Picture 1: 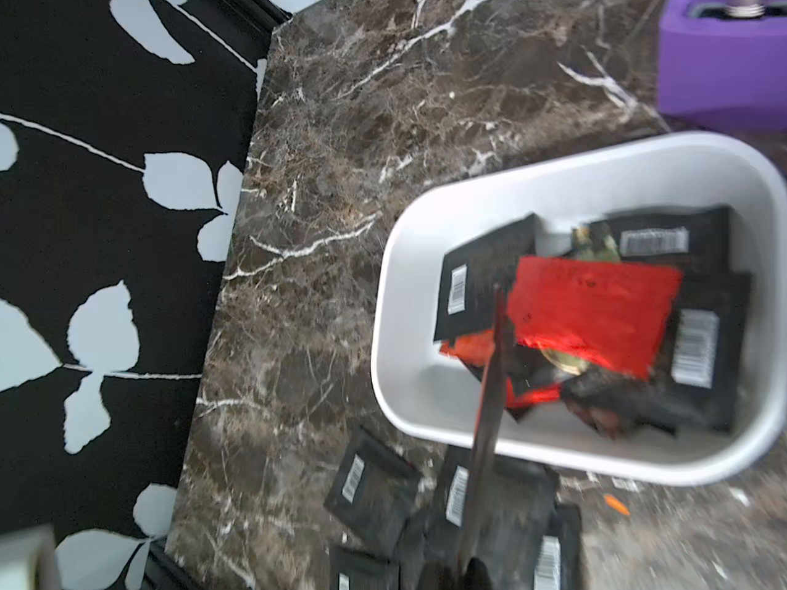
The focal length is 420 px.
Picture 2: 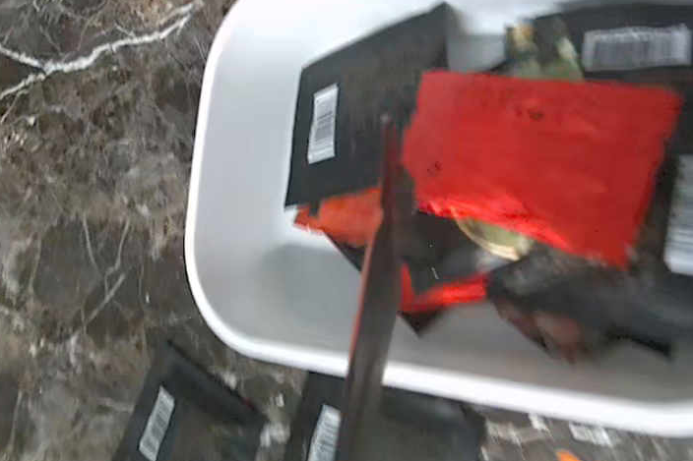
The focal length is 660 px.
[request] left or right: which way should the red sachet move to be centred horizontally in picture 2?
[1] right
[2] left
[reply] 2
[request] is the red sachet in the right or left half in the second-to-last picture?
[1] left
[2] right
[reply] 2
